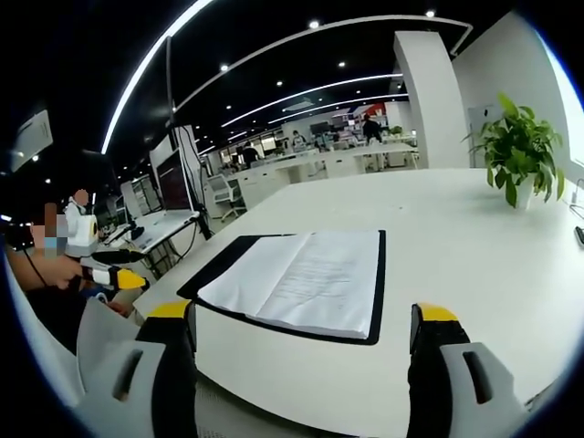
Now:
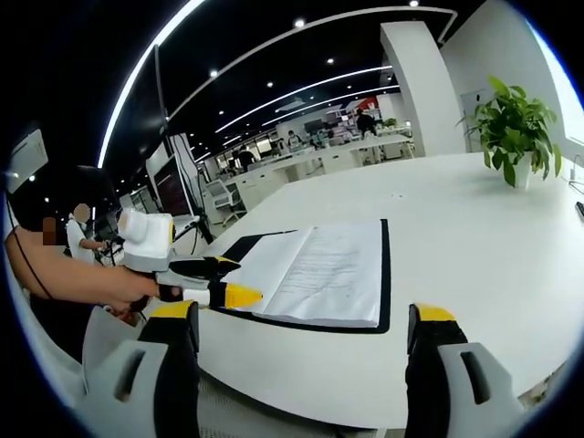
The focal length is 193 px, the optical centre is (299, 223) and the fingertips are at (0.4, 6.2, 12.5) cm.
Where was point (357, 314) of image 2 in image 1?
[348, 324]
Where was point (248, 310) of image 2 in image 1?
[242, 312]
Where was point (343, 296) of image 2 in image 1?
[336, 305]
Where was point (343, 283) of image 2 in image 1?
[337, 292]
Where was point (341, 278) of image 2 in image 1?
[335, 288]
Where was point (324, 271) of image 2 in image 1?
[319, 279]
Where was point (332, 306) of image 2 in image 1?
[324, 314]
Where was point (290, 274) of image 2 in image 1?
[285, 279]
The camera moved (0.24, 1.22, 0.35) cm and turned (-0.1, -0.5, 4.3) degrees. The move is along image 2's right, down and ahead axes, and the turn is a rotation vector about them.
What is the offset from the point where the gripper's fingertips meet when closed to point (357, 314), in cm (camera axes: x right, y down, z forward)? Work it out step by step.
In image 1: (348, 324)
Lens distortion: too large to triangulate
Estimated depth ≈ 23.4 cm
Right of the camera ≈ 7.9 cm
Down from the camera ≈ 12.4 cm
From the fingertips = (right, down, depth) - fingertips = (7.9, 12.4, 23.4) - (0.4, 6.2, 12.5) = (7.5, 6.2, 10.9) cm
Between the fingers? no
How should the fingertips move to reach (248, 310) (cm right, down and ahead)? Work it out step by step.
In image 1: (242, 312)
Lens distortion: too large to triangulate
Estimated depth ≈ 31.4 cm
Right of the camera ≈ -9.2 cm
Down from the camera ≈ 15.8 cm
From the fingertips = (right, down, depth) - fingertips = (-9.2, 15.8, 31.4) - (0.4, 6.2, 12.5) = (-9.6, 9.6, 18.9) cm
Between the fingers? no
